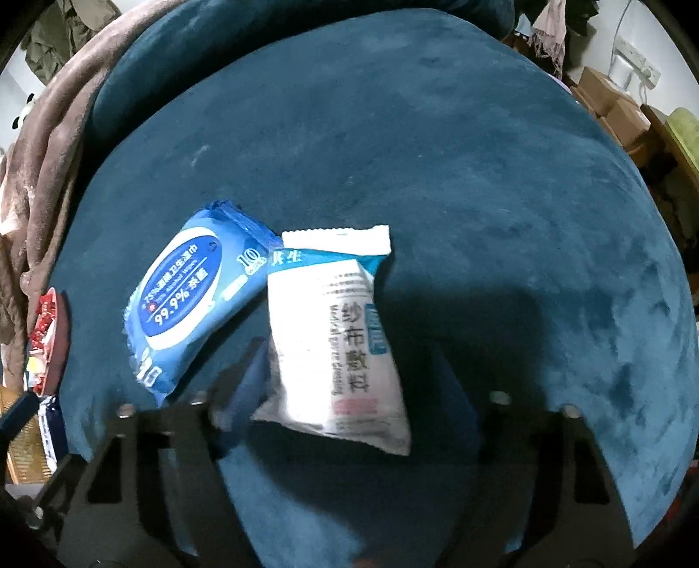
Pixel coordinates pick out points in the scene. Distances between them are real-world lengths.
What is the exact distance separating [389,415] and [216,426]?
0.194ft

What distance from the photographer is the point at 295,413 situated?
0.091m

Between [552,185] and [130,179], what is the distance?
1.383 ft

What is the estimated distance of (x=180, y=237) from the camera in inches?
5.25

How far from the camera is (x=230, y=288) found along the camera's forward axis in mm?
123

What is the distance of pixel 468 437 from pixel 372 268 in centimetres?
7.4

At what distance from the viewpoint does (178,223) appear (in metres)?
0.180

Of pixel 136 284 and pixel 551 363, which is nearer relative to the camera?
pixel 551 363

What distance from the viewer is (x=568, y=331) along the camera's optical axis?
0.094m

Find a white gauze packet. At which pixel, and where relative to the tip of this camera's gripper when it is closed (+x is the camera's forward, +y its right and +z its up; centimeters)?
[341,345], offset (-3.5, -0.2, 1.2)

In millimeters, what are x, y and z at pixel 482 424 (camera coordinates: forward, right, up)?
(64, 42, -45)

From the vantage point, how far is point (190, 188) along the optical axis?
0.635 feet

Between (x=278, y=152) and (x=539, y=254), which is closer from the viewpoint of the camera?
(x=539, y=254)

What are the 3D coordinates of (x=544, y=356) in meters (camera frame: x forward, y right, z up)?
(0.095, 0.092, -0.036)

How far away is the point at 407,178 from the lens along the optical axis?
0.478 ft

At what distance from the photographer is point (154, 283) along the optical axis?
123mm

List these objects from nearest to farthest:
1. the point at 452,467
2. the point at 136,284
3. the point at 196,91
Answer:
the point at 452,467 < the point at 136,284 < the point at 196,91

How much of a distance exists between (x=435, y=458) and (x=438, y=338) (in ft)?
0.180

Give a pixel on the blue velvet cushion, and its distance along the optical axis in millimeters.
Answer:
(437, 153), 148 millimeters
